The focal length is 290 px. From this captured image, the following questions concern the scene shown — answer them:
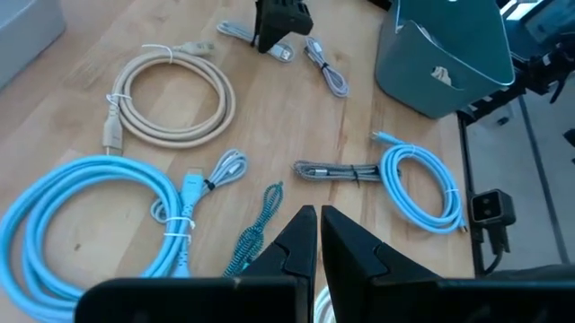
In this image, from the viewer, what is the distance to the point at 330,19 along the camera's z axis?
1.771 feet

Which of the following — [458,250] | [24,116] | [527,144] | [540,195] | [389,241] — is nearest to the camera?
[24,116]

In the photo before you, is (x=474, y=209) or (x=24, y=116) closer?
(x=24, y=116)

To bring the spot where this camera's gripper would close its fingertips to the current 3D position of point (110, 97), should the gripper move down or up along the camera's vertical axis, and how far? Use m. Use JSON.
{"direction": "up", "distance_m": 0.090}

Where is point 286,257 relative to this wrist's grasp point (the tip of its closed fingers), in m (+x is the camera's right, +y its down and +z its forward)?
(-0.011, 0.002, -0.043)

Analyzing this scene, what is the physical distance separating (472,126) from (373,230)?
13.52 inches

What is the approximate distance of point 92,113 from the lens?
30.9cm

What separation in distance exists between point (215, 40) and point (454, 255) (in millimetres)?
452

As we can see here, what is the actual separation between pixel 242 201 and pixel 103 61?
233 mm

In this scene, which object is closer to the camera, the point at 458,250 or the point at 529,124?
the point at 458,250

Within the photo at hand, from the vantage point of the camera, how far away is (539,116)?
253.2 centimetres

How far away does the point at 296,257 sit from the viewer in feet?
0.219

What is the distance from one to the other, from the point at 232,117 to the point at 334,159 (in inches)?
5.78

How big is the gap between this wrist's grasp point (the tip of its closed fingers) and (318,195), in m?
0.256

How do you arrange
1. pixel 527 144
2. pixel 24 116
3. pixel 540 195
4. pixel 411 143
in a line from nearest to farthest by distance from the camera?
pixel 24 116
pixel 411 143
pixel 540 195
pixel 527 144

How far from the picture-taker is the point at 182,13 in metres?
0.417

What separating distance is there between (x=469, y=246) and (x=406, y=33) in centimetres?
32.0

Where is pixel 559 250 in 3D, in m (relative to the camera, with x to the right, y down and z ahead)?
(1.738, 0.558, 1.859)

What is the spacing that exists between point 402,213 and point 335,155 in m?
0.122

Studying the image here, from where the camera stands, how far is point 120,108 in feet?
1.011

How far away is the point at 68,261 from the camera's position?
24.7cm

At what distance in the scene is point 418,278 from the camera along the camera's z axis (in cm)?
5.6

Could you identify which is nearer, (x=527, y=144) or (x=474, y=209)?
(x=474, y=209)

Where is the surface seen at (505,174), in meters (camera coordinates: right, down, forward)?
(1.498, 0.070, 2.002)

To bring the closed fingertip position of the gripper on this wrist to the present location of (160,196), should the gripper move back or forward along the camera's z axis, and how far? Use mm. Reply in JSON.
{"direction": "forward", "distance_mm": 163}

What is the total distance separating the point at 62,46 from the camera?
32.9 cm

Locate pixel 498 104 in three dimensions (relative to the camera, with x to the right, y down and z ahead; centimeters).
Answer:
(52.7, -15.2, 72.8)
